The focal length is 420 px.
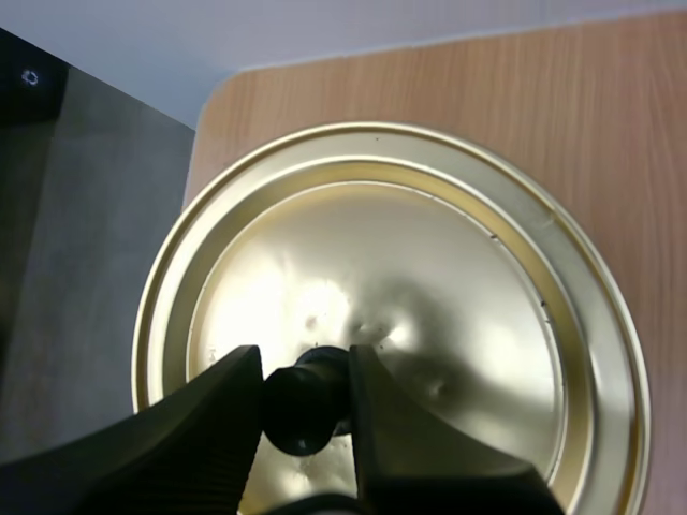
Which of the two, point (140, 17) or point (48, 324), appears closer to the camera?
point (140, 17)

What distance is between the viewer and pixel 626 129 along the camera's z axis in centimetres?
22.7

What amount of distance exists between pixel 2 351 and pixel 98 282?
0.570 m

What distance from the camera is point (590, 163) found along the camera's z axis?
9.11 inches

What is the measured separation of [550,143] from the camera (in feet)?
0.793

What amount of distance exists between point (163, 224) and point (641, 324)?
4.509 feet

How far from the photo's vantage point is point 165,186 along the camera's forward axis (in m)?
1.375

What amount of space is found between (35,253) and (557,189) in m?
1.923

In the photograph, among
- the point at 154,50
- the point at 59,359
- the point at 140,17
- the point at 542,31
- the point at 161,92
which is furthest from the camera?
the point at 59,359

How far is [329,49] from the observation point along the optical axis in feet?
1.009

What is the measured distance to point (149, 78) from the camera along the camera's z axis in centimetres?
37.9

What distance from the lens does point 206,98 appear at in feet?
1.333

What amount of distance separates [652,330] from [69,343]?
170.9 cm

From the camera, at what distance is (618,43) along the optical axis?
0.235m

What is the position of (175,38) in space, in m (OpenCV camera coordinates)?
(-0.132, -0.164, 0.311)

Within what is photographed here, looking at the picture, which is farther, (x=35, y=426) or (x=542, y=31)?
(x=35, y=426)

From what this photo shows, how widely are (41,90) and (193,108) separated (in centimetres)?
166.8

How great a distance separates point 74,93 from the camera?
1.676 m

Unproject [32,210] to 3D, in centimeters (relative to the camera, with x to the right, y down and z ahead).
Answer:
(-128.4, -18.5, 166.7)

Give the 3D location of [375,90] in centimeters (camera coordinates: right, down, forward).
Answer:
(1.7, -11.8, 29.6)

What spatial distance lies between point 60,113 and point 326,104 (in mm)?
1884

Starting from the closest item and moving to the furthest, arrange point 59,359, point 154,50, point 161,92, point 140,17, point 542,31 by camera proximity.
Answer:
point 542,31 < point 140,17 < point 154,50 < point 161,92 < point 59,359

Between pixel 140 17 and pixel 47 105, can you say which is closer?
pixel 140 17
